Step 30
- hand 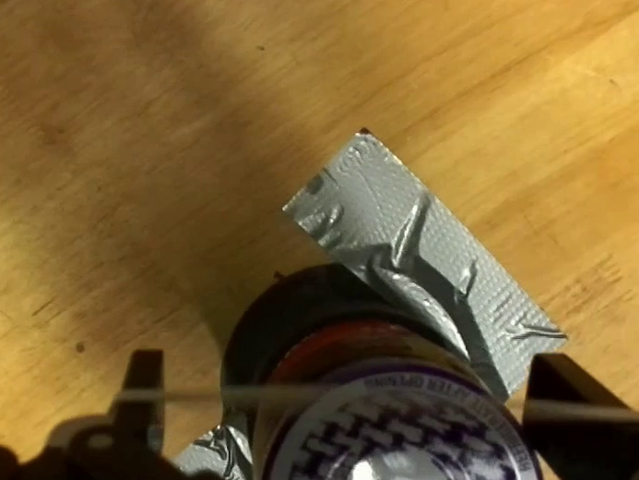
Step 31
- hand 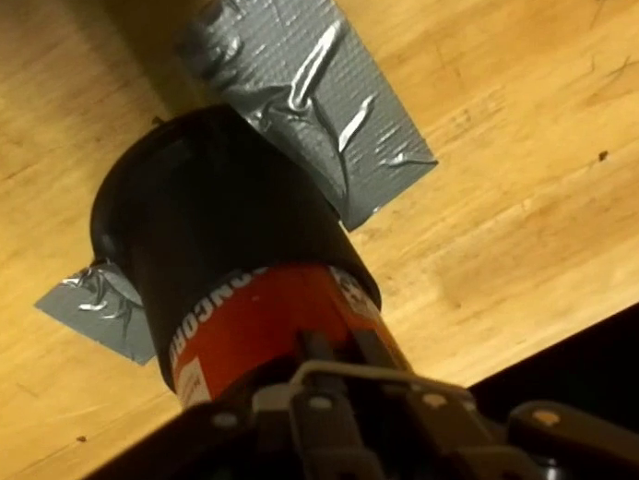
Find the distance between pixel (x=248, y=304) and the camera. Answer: 19.0 cm
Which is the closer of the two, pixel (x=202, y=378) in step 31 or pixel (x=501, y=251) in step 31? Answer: pixel (x=202, y=378) in step 31
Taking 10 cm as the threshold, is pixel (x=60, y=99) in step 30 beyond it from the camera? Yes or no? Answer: yes
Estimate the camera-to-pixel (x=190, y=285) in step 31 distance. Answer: 20.1 cm
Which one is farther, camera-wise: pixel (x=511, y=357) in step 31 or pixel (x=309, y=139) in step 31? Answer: pixel (x=511, y=357) in step 31
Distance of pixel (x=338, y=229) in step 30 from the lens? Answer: 28.7 cm
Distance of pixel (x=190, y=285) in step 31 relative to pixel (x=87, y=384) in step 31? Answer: 15.0 cm
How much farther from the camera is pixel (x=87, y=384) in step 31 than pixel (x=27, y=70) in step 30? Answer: 4.9 cm
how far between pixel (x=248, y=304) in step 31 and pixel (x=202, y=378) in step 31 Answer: 2.5 cm
